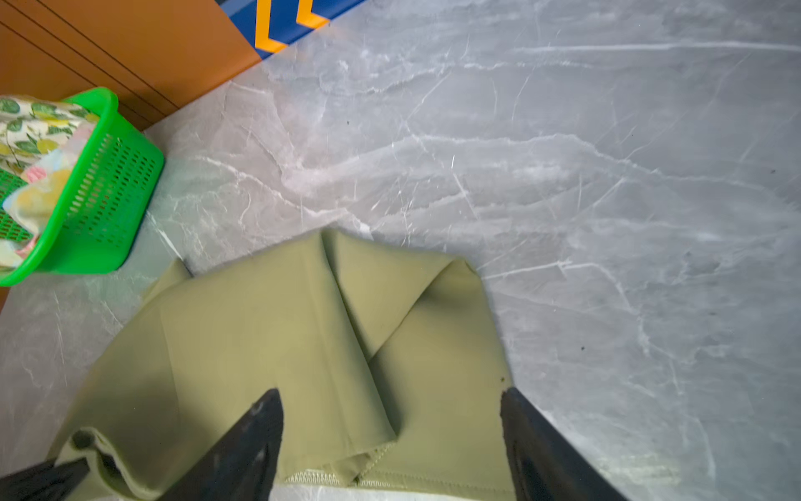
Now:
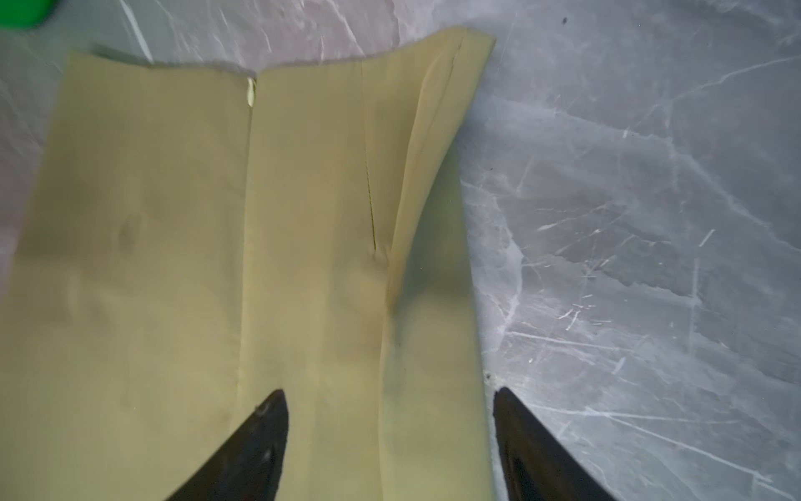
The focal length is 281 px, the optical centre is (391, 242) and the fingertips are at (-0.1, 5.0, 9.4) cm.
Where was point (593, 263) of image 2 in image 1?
[405, 207]
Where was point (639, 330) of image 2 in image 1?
[445, 225]
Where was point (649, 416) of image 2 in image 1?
[477, 268]
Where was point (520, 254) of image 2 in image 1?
[367, 226]
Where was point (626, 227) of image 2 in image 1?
[412, 181]
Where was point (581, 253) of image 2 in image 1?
[397, 207]
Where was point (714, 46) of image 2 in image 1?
[413, 93]
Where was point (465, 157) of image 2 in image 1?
[324, 199]
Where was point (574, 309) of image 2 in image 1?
[406, 236]
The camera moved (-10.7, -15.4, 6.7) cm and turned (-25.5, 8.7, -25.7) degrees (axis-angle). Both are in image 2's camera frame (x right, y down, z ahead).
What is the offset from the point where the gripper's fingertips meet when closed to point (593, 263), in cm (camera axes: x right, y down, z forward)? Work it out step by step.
Match in image 1: (405, 207)
Lens distortion: small
With the camera's turn undone = (405, 207) rotated by (25.5, -8.7, 25.7) degrees = (409, 69)
Parallax in y = 69 − 263 = -194 px
Pixels from centre = 69 − 242 = -173 px
Depth = (focal length × move down − pixels from centre × move ahead) ÷ parallax = (281 × (-15.4) − (-173) × 6.7) ÷ (-194) = (-4327.4 − (-1159.1)) ÷ (-194) = -3168.3 ÷ (-194) = 16.3 cm
Right of the camera = (x − centre x) × depth ÷ focal length = (593 − 391) × 16.3 ÷ 281 = 11.7 cm
Down from the camera = (y − centre y) × depth ÷ focal length = (263 − 242) × 16.3 ÷ 281 = 1.2 cm
From the fingertips = (right, down, depth) − fingertips = (11.7, 1.2, 16.3) − (-0.1, 5.0, 9.4) = (11.8, -3.8, 6.9) cm
Between the fingers? no
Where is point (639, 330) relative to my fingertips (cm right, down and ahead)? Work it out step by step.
Match in image 1: (445, 225)
Lens distortion: small
With the camera's turn undone = (445, 225) rotated by (25.5, -8.7, 25.7) degrees = (438, 112)
Parallax in y = 112 − 330 = -218 px
Pixels from centre = 112 − 242 = -130 px
Depth = (focal length × move down − pixels from centre × move ahead) ÷ parallax = (281 × (-15.4) − (-130) × 6.7) ÷ (-218) = (-4327.4 − (-871)) ÷ (-218) = -3456.4 ÷ (-218) = 15.9 cm
Right of the camera ≈ 14.1 cm
Down from the camera ≈ 4.7 cm
From the fingertips = (right, down, depth) − fingertips = (14.1, 4.7, 15.9) − (-0.1, 5.0, 9.4) = (14.2, -0.3, 6.5) cm
Between the fingers? no
